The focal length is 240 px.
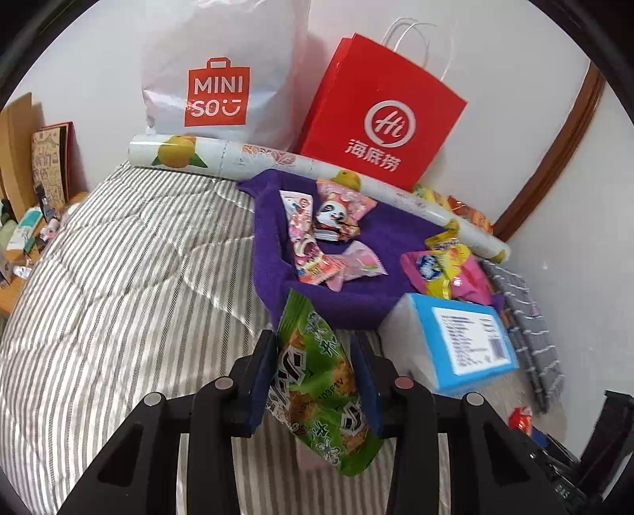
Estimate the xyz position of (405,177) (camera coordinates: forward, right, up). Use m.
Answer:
(0.398, 0.171, 0.180)

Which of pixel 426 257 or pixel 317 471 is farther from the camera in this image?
pixel 426 257

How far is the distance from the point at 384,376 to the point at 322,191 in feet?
0.840

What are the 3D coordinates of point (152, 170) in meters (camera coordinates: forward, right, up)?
(0.277, -0.233, 0.153)

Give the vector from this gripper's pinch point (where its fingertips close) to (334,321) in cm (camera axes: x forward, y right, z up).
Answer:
(7.5, 1.9, -0.5)

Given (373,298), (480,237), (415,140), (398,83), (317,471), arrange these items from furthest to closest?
1. (480,237)
2. (415,140)
3. (398,83)
4. (373,298)
5. (317,471)

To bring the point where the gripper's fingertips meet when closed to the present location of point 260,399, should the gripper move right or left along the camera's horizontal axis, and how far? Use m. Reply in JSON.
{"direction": "left", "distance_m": 0.018}

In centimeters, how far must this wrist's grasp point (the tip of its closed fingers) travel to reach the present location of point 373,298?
9.5

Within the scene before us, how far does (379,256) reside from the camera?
318mm

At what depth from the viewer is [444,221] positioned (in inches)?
16.25

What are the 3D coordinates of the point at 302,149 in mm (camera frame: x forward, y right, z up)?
(360, -15, 204)

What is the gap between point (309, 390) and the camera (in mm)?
102

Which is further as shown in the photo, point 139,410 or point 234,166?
point 234,166

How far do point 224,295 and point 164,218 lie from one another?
0.124 meters

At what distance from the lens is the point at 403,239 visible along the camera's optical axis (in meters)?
0.377

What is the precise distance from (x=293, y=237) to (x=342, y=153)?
21.8 centimetres

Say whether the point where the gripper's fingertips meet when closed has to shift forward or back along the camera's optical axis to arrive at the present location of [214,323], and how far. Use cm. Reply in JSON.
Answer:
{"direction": "forward", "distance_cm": 4.8}

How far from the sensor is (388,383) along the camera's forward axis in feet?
0.253

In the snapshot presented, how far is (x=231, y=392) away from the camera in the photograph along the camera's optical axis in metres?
0.071

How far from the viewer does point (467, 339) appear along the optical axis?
7.11 inches

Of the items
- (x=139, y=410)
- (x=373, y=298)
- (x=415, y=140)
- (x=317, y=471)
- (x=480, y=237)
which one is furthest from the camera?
(x=480, y=237)

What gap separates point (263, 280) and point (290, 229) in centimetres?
8.7

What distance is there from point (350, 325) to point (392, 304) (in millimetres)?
43

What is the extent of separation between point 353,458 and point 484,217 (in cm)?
73.9

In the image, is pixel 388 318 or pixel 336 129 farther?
pixel 336 129

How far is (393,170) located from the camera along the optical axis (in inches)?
15.25

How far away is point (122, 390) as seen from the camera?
0.372ft
